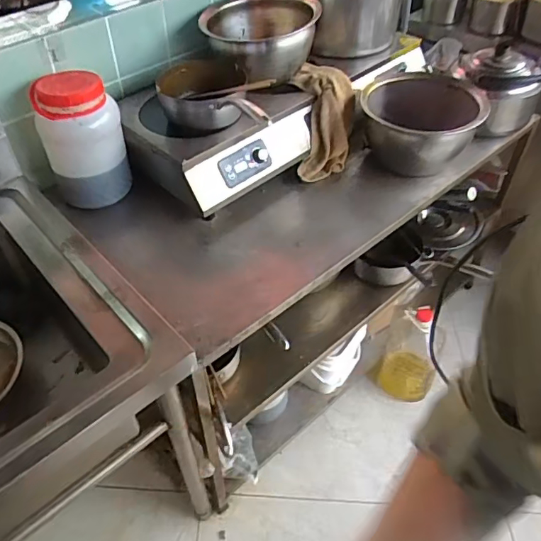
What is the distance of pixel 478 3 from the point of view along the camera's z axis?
142.5 centimetres

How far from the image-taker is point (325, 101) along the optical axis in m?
1.153

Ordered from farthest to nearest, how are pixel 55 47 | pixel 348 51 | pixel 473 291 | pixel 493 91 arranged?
pixel 473 291 → pixel 348 51 → pixel 493 91 → pixel 55 47

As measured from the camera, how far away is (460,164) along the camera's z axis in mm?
1184

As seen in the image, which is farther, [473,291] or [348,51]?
[473,291]

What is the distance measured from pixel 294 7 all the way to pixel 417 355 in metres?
0.989

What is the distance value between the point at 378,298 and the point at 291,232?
0.375 m

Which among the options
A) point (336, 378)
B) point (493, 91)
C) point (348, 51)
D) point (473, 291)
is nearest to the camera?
point (493, 91)

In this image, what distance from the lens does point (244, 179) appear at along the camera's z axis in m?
1.115

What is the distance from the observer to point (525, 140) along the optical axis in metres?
1.406

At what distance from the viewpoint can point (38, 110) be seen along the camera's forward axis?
99.2 centimetres

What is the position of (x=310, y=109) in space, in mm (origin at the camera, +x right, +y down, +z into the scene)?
(92, -378, 1185)

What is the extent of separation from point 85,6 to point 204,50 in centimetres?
30.9

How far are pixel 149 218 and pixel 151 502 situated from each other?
79.7 centimetres

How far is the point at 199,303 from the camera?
3.108ft

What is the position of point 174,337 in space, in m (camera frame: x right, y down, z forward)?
(-0.148, 0.102, 0.780)

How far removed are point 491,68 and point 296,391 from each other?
987 millimetres

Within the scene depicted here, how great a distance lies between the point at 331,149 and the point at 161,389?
27.22 inches

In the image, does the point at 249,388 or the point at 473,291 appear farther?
the point at 473,291

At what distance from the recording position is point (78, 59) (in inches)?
43.68

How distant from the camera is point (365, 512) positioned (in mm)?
1398

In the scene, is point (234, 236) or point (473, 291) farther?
point (473, 291)

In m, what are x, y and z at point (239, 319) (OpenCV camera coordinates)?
(-0.059, 0.090, 0.942)
